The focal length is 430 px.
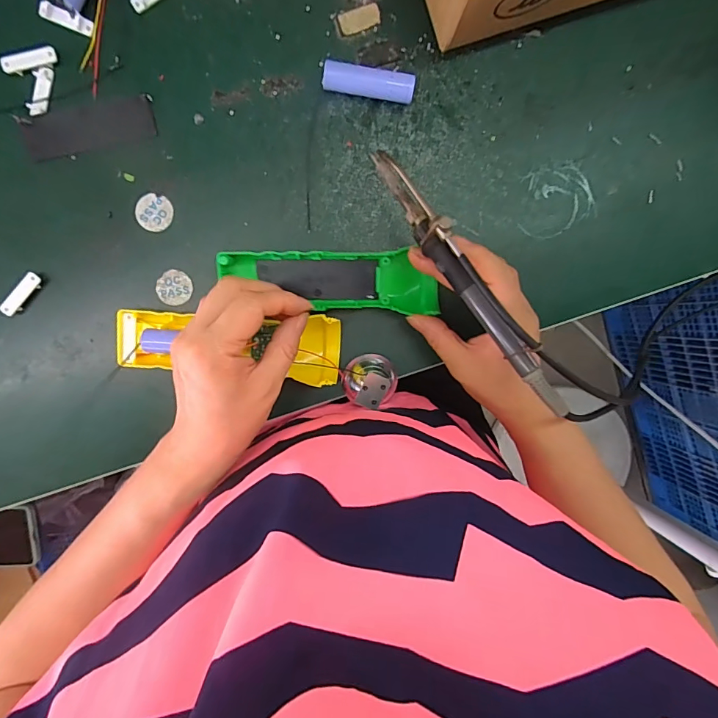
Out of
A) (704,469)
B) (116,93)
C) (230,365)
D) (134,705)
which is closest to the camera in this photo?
(134,705)

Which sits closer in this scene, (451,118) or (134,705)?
(134,705)

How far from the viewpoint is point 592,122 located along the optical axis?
1.090ft

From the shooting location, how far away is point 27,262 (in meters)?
0.32

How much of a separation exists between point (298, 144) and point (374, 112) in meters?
0.06

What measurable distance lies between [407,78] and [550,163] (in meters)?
0.13

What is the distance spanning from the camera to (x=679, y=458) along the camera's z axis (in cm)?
99.7

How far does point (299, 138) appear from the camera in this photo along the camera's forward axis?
12.65 inches

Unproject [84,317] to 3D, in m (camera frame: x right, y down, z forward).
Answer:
(-0.214, -0.032, 0.332)

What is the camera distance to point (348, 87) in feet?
1.01

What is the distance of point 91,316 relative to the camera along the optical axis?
1.092ft

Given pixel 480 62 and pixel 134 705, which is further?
pixel 480 62

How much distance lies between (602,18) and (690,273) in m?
0.21

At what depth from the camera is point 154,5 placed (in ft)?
1.00

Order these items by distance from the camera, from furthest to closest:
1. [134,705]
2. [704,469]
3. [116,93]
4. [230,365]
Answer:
[704,469], [116,93], [230,365], [134,705]

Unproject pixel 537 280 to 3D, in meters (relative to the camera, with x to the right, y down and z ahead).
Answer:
(0.145, -0.064, 0.348)

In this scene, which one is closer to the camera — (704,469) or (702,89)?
(702,89)

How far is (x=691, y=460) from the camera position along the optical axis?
3.156 ft

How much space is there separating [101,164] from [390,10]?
0.793 ft

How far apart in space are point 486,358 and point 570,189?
6.41 inches

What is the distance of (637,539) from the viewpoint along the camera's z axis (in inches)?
12.09

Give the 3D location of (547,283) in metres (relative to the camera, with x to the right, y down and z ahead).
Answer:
(0.154, -0.062, 0.349)

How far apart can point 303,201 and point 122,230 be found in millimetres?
139
